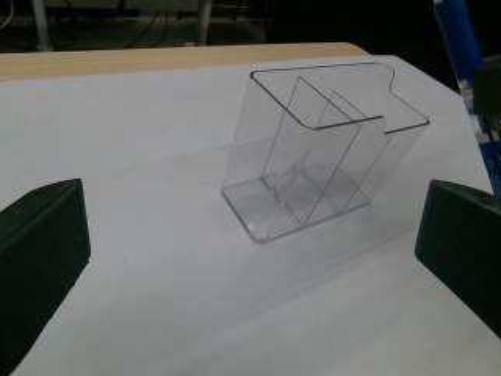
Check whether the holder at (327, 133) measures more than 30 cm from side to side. No.
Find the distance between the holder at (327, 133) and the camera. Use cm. 18.2 cm.
